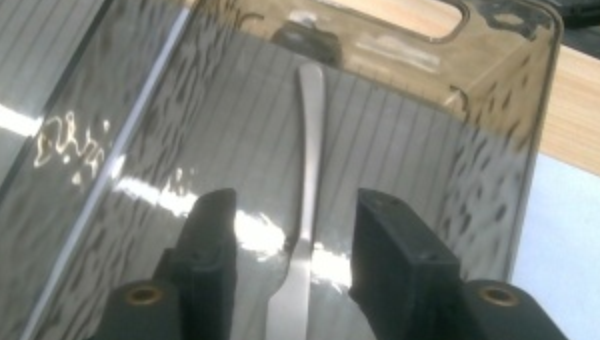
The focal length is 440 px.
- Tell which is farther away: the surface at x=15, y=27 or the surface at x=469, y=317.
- That's the surface at x=15, y=27.
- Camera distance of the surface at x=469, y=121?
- I'd say 0.264 m.
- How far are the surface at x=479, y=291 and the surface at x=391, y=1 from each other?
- roughly 0.192 m
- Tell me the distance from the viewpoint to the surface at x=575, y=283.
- Estimated at 0.255 m.
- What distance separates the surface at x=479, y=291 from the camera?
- It's roughly 0.073 m from the lens.
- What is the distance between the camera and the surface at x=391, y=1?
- Around 0.232 m.
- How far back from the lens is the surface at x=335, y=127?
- Its depth is about 0.258 m.
